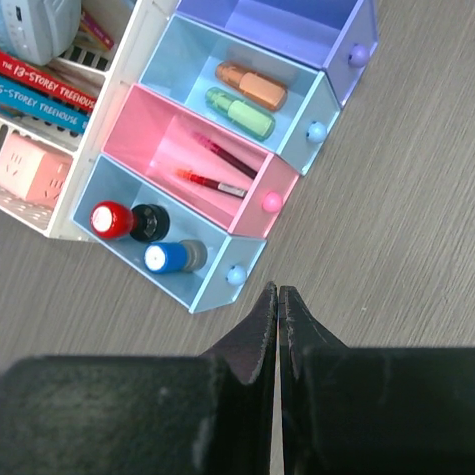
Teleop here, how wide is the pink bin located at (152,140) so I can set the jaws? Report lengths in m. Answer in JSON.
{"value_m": 0.084}
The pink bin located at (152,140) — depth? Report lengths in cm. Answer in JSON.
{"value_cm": 42.0}
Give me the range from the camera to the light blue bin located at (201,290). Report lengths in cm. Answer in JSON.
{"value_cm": 32.6}
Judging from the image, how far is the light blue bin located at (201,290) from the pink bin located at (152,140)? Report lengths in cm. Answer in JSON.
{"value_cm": 19.2}
